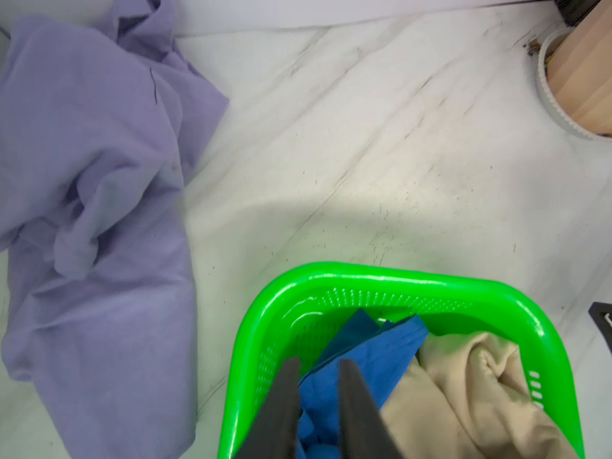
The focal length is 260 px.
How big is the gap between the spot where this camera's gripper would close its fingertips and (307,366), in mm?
191

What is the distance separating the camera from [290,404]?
0.064 meters

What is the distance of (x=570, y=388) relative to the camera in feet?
0.643

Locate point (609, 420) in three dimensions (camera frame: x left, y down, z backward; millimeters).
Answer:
(-356, 210, -280)

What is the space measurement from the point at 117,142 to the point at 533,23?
24.18 inches

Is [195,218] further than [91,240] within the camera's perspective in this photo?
Yes

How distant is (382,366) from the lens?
0.224 metres

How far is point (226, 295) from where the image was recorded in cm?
27.7

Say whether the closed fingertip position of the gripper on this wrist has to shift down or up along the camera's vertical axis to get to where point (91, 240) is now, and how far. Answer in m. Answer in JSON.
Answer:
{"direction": "up", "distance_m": 0.042}

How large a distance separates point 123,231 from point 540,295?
1.527ft

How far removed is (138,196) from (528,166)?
0.469 m

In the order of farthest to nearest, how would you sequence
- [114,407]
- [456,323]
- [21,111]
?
[456,323] → [114,407] → [21,111]

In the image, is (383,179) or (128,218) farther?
(383,179)

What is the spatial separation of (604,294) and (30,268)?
636mm

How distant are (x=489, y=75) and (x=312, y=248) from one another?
369 millimetres

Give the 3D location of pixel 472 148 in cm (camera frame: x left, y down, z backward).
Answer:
(-23.1, -10.5, -34.1)

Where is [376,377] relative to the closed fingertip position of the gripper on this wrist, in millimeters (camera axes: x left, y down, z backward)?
(-55, 71, -126)

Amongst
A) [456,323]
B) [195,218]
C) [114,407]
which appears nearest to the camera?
[114,407]

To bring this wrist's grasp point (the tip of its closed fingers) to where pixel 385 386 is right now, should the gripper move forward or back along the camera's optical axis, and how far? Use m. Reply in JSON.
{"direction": "forward", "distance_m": 0.123}

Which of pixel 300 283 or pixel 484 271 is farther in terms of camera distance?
pixel 484 271

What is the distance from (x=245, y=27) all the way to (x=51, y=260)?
31.9 centimetres

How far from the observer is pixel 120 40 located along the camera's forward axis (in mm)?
270

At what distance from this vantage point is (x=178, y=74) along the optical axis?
268 mm

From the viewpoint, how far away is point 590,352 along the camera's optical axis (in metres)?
0.295

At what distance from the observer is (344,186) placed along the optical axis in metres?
0.313

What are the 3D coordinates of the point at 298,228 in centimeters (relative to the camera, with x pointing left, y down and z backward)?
(0.7, -0.1, -29.8)

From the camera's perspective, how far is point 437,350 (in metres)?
0.237
